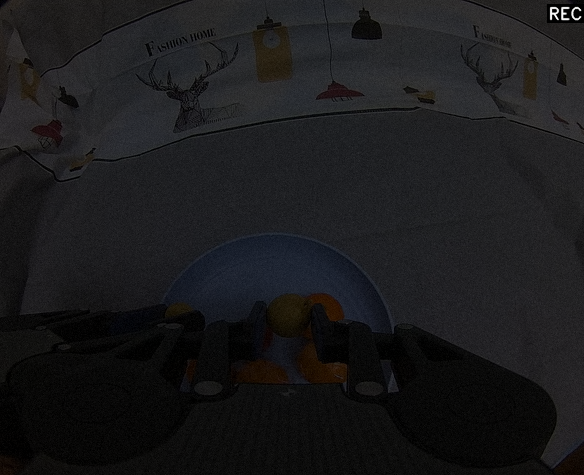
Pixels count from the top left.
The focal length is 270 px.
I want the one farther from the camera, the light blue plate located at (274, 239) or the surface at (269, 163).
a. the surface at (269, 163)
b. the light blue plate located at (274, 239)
a.
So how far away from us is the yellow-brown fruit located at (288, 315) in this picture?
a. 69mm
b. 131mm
b.
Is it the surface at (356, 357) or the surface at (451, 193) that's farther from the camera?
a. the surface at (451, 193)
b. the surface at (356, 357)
a.
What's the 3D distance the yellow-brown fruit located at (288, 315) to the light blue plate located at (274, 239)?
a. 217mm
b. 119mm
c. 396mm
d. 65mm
b.
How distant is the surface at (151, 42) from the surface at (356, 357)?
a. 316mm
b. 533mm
b.
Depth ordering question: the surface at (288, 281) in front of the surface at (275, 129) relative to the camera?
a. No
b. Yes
b.
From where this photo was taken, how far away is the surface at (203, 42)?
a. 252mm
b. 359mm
b.
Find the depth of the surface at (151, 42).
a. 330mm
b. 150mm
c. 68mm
a.
